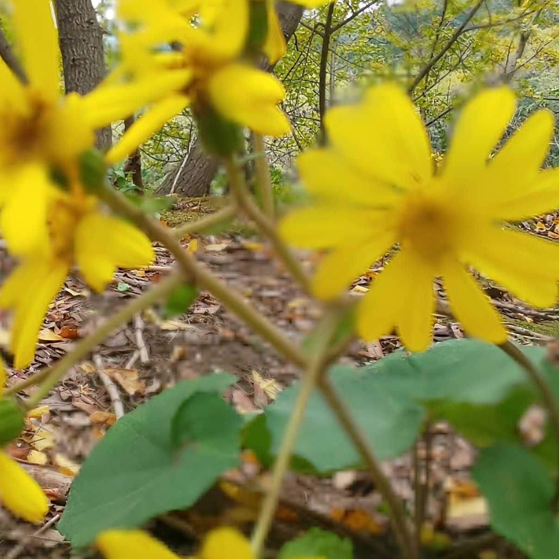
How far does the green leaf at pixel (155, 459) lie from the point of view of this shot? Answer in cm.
around 30.4 cm
